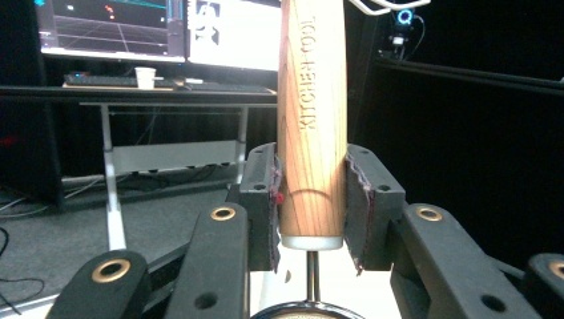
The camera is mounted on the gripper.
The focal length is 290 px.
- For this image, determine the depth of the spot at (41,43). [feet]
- approx. 4 ft
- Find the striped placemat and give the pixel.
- striped placemat not found
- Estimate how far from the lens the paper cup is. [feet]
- approx. 4 ft
